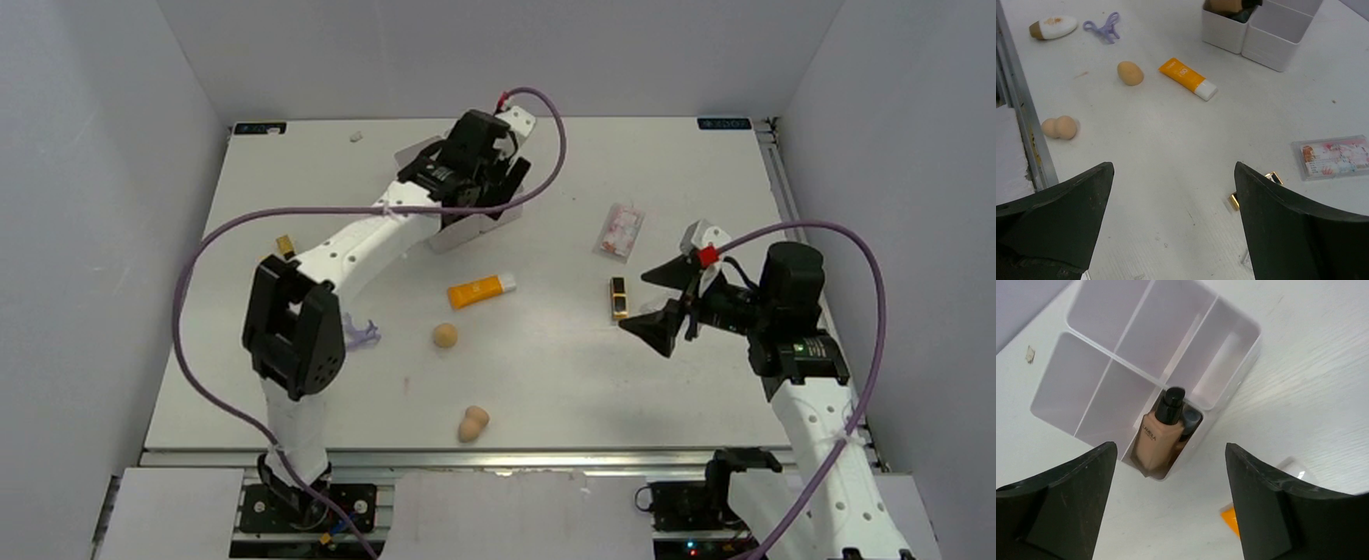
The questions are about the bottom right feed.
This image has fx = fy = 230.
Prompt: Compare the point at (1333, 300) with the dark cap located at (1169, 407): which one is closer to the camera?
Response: the dark cap located at (1169, 407)

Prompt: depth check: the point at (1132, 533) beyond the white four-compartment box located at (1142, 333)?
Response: yes

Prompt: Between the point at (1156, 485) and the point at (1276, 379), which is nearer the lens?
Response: the point at (1276, 379)

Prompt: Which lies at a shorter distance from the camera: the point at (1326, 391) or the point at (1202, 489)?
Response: the point at (1326, 391)

